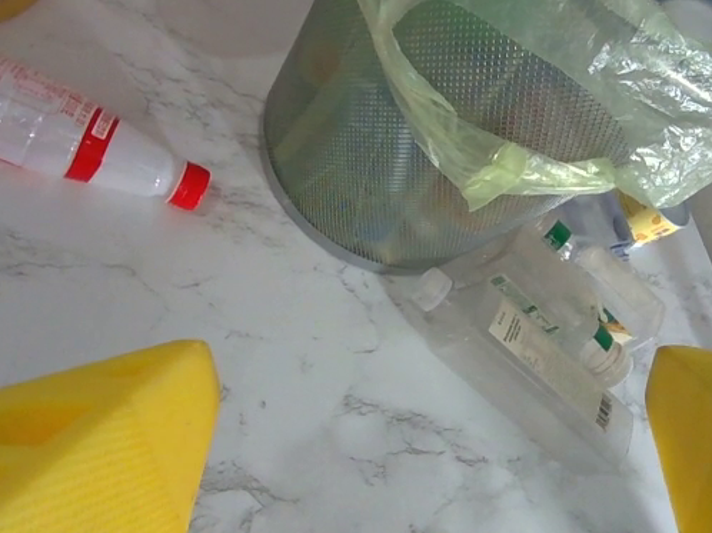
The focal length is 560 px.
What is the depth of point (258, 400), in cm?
34.7
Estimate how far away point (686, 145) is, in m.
0.23
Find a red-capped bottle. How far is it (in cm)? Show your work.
Pixel: (72, 136)
Edge pixels: (70, 178), (94, 102)
Span in pixels = √((94 − 70)² + (178 − 102)²) = 80 px
Physical span ≈ 4.7 cm
Depth = focal length × physical span ÷ span in pixels = 560 × 4.7 ÷ 80 = 32.9 cm
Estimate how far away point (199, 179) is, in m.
0.36
